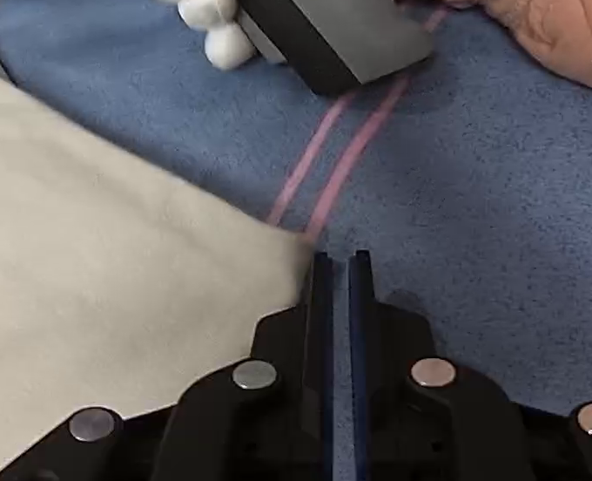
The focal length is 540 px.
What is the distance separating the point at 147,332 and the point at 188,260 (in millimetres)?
22

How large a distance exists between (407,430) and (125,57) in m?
0.152

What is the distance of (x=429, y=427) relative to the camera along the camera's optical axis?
3.03 inches

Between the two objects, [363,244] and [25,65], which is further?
[25,65]

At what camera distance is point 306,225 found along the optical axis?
144 millimetres

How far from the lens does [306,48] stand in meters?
0.133

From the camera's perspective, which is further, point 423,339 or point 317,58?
point 317,58

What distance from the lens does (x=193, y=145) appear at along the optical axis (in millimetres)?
157

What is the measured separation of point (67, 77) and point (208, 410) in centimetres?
14.5

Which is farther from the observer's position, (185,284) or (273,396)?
(185,284)

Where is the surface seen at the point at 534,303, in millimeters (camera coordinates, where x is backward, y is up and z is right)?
(-127, -18, 60)

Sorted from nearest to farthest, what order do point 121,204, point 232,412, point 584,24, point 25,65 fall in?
point 232,412
point 584,24
point 121,204
point 25,65

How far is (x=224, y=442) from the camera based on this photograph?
7.0cm

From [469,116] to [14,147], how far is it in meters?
0.147

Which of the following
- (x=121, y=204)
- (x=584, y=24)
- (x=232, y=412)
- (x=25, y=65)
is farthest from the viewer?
(x=25, y=65)

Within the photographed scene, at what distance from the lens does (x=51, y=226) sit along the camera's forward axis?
5.88 inches

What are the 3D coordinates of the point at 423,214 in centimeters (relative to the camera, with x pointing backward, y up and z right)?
(-14.0, 0.6, 3.4)

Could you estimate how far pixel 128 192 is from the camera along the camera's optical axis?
0.148 meters

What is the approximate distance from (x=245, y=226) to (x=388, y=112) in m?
0.053

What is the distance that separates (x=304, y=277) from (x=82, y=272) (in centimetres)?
6.3

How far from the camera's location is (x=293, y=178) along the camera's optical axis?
149mm

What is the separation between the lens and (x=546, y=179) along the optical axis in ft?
0.449

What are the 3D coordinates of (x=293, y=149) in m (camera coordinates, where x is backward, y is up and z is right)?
(-0.152, 0.026, -0.001)
